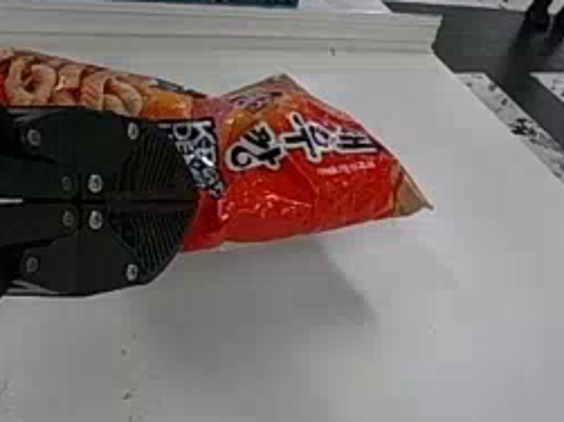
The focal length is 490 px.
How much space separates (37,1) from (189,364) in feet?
1.145

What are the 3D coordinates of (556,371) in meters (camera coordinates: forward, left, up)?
(0.283, -0.168, -0.099)

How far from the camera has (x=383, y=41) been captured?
1.838ft

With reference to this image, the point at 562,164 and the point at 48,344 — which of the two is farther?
the point at 562,164

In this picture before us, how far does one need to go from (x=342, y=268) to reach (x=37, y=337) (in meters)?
0.174

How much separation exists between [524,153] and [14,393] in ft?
1.440

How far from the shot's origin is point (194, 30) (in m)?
0.489

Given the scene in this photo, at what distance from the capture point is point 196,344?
270 millimetres

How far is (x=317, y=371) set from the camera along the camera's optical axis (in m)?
0.267

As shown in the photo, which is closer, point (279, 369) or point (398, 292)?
point (279, 369)

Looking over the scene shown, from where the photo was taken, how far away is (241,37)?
506 millimetres

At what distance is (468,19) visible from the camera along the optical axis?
2.843 meters

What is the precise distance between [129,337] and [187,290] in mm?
41

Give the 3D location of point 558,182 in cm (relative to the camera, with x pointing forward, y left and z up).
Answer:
(42.5, -25.7, 2.6)

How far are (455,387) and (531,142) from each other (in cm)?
193.8

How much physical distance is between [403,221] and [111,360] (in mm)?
215

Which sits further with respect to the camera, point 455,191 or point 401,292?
point 455,191

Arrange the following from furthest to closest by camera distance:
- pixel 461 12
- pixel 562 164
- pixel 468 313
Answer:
pixel 461 12 → pixel 562 164 → pixel 468 313

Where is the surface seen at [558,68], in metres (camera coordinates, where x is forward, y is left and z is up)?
(2.533, -1.546, 0.801)

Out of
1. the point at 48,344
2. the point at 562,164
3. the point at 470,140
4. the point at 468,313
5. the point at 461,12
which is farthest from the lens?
the point at 461,12

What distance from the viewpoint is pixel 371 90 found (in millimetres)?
495

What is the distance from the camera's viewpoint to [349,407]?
254 mm

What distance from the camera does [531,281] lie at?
333mm
